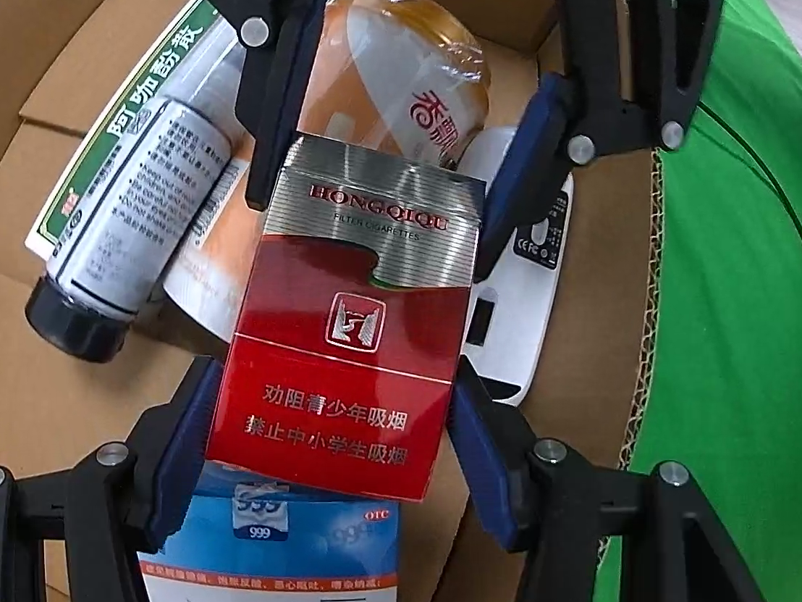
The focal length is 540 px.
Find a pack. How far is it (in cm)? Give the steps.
Position in the image: (344, 323)
Edge pixels: (246, 294), (460, 348)
Size in pixels = √((460 - 246)² + (348 - 294)²) = 221 px
Real size ≈ 4.7 cm
Depth = focal length · real size / size in pixels = 540 · 4.7 / 221 = 11.5 cm
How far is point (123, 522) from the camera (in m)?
0.06
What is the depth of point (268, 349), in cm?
10.4
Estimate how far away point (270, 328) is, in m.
0.10
